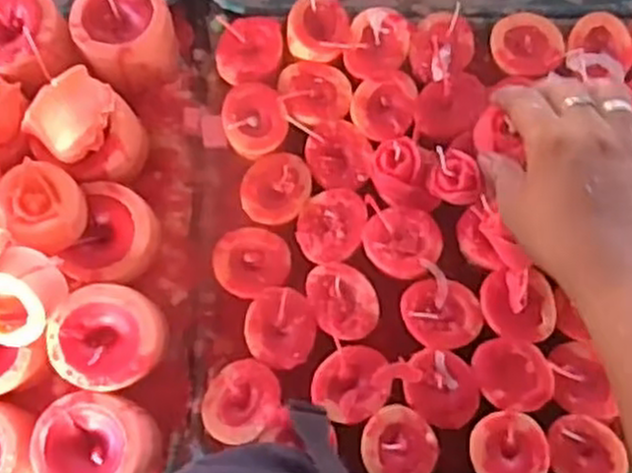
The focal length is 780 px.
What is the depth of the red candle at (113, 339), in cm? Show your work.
Edge pixels: (45, 338), (167, 338)
True size ≈ 8.2 cm
Apparent size = 167 − 45 = 122 px
Depth = focal length × true size / apparent size = 780 × 8.2 / 122 = 52.4 cm
